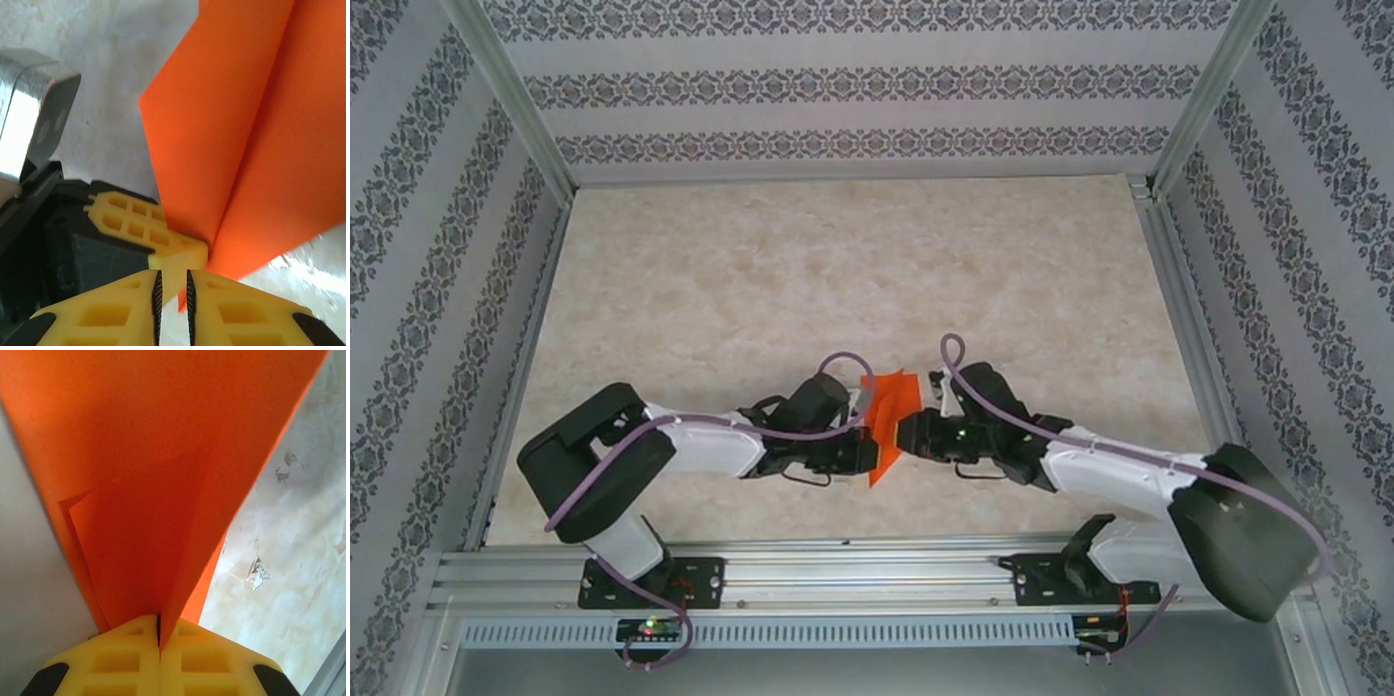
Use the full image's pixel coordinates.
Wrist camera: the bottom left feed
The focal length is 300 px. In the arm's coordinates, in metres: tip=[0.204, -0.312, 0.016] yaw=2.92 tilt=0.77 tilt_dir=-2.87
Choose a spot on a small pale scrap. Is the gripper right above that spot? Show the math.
Small pale scrap: at (258, 573)
Going straight down, the gripper lands at: (152, 628)
Error right in the picture: about 0.060 m
Error up in the picture: about 0.008 m
Picture right, in the arm's axes = (cos(yaw), sin(yaw)) = (cos(2.92), sin(2.92)) = (-0.976, 0.220)
Picture up, in the arm's axes = (-sin(yaw), cos(yaw)) = (-0.220, -0.976)
Move = error right * picture right + error up * picture up = 0.060 * (-0.976, 0.220) + 0.008 * (-0.220, -0.976) = (-0.060, 0.005) m
Target = tip + move = (0.204, -0.312) + (-0.060, 0.005) = (0.144, -0.307) m
Distance to move = sqrt((-0.060)^2 + 0.005^2) = 0.060 m
Lined up (within 0.02 m)? 0.060 >= 0.02, so no
